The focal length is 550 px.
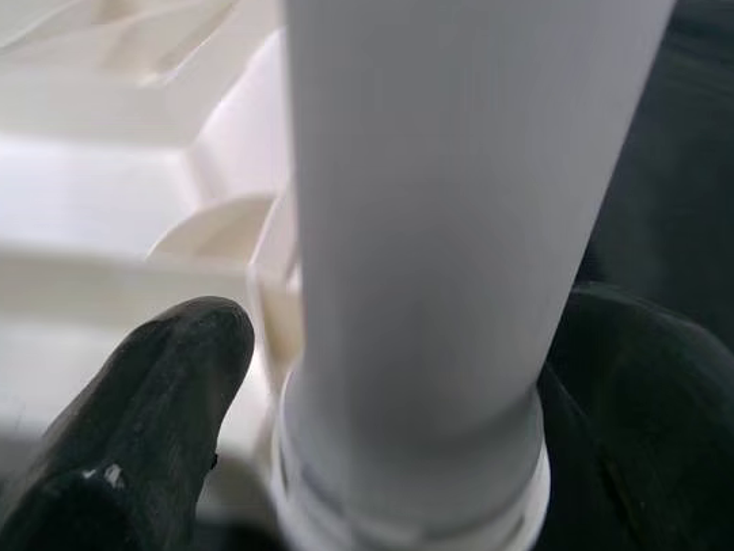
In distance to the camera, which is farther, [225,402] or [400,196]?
[225,402]

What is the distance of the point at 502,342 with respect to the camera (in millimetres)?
64

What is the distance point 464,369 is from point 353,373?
0.013 m

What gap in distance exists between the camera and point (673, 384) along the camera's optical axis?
0.220 feet

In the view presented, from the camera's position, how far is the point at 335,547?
0.256ft

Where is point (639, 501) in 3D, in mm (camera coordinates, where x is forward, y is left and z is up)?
(70, -34, -28)

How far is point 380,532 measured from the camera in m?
0.076

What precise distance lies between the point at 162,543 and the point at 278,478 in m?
0.024

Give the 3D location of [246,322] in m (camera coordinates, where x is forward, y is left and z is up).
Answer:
(0.079, 0.017, -0.007)

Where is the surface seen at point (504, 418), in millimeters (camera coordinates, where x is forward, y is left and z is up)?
(72, -18, -18)

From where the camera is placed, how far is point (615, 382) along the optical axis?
2.82 inches

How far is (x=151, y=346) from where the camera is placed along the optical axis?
74mm

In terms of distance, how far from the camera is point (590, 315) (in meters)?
0.075

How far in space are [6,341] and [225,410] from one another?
0.104m

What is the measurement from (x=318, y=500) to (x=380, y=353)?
0.091 ft

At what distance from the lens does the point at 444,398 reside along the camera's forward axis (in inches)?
2.61

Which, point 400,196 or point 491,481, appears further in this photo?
point 491,481

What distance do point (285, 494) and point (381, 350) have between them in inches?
1.29

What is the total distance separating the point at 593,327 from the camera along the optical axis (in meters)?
0.074
